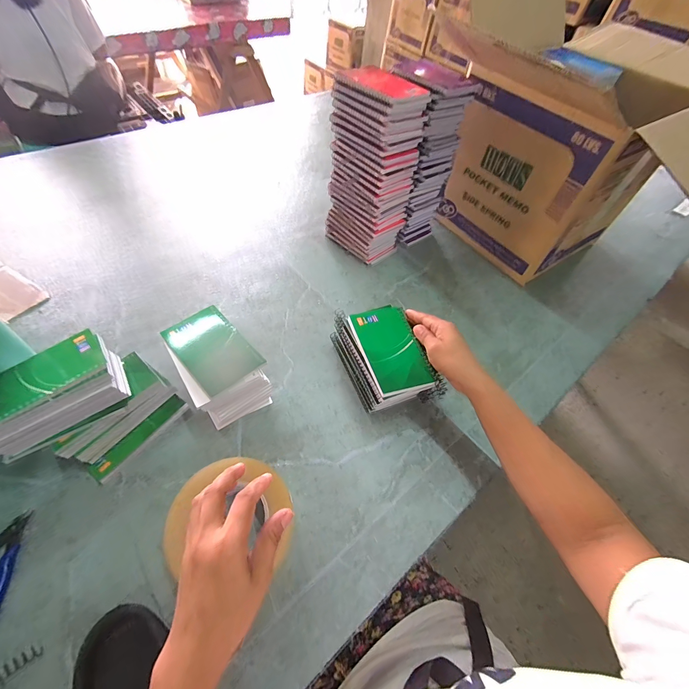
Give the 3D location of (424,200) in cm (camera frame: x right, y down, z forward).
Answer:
(16.4, -29.6, 67.1)

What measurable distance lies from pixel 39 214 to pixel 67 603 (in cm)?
80.1

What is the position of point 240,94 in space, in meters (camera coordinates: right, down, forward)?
(-0.734, -1.765, 2.311)

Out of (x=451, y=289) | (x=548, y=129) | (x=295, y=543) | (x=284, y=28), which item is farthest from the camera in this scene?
(x=284, y=28)

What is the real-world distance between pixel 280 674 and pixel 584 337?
66.8 cm

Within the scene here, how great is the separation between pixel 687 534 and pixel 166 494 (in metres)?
2.08

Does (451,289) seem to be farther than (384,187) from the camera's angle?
Yes

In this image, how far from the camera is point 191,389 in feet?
1.34

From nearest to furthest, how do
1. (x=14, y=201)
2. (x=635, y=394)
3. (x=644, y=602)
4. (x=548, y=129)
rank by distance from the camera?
(x=644, y=602) → (x=548, y=129) → (x=14, y=201) → (x=635, y=394)

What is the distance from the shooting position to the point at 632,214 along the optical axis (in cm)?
87.3

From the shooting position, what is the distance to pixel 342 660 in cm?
45.0

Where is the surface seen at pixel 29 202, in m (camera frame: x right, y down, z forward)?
(-0.736, -0.331, 0.762)

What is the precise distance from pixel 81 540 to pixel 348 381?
386mm

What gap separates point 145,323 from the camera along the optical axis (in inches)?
22.42

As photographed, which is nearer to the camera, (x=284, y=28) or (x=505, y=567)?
(x=505, y=567)

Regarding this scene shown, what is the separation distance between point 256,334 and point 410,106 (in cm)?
42.6

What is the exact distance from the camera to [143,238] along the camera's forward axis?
711 mm

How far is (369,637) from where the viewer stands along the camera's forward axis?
0.47 meters

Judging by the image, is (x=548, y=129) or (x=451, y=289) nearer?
(x=548, y=129)

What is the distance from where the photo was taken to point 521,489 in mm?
373

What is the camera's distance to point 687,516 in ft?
4.76

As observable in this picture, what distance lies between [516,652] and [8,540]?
1.37 metres

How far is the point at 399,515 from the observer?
418mm
